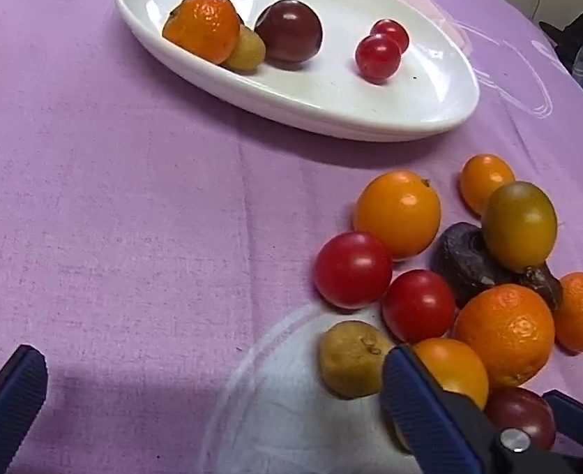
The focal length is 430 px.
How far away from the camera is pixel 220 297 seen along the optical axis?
156 millimetres

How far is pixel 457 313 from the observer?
18.5cm

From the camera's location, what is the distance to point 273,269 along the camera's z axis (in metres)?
0.171

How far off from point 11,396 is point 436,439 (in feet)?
0.322

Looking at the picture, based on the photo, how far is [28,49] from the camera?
0.202m

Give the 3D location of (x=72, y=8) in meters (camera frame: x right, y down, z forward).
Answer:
(-0.145, -0.160, 0.237)

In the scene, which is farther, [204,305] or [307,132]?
[307,132]

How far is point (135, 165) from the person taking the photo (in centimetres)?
17.9

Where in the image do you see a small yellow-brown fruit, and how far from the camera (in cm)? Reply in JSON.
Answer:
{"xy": [247, 49], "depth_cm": 21.8}

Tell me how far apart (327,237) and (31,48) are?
203mm

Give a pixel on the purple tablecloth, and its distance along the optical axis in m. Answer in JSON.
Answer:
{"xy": [11, 164], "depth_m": 0.157}

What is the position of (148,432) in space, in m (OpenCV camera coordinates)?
(-0.043, 0.063, 0.121)

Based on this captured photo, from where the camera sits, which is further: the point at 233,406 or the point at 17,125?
the point at 17,125

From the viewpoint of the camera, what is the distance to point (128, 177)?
0.569 feet

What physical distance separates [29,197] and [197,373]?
99mm

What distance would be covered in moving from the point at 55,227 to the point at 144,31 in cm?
10.6

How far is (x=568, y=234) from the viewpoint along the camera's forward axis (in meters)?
0.262

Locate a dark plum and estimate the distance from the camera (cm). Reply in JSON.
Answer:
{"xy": [289, 31], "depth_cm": 22.8}

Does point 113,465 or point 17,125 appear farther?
point 17,125

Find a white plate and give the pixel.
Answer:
[443,116]

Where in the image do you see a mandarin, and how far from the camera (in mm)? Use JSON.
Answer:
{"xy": [201, 25], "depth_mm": 191}

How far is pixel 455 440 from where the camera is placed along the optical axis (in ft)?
0.257
